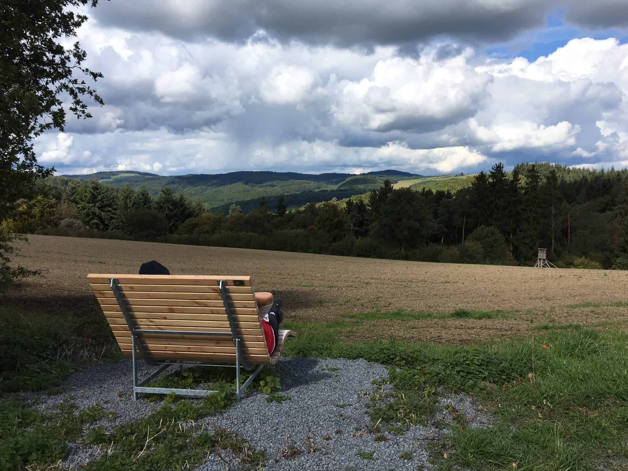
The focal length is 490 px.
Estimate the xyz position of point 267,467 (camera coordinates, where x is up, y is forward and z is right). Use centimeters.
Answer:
(-184, 387, -37)

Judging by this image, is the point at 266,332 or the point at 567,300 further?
the point at 567,300

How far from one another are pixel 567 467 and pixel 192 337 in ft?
12.2

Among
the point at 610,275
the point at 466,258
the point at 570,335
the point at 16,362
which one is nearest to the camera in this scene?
the point at 16,362

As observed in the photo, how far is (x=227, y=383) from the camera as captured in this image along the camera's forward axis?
5.61 meters

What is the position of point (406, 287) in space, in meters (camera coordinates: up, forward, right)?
(-2.71, 25.64, 4.87)

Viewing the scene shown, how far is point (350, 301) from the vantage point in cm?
1926

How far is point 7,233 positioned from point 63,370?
684cm

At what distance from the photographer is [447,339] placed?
35.5 feet

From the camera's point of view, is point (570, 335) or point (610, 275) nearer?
point (570, 335)

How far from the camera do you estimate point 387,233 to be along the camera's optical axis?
71.1 metres

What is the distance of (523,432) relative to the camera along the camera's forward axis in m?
4.35

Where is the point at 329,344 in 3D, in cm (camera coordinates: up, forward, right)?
(-173, 774, 25)

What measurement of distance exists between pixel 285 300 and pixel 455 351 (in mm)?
12402

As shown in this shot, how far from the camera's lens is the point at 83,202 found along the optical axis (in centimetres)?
7093

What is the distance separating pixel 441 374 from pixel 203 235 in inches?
2550

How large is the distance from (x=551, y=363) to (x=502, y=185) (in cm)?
7377

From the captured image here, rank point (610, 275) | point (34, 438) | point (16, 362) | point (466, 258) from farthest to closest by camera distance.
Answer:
point (466, 258) > point (610, 275) > point (16, 362) > point (34, 438)

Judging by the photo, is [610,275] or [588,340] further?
[610,275]

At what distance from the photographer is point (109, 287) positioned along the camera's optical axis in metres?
5.12

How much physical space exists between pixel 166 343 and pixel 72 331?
3094 mm

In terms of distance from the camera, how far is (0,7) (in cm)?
912

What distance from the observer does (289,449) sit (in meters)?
4.13
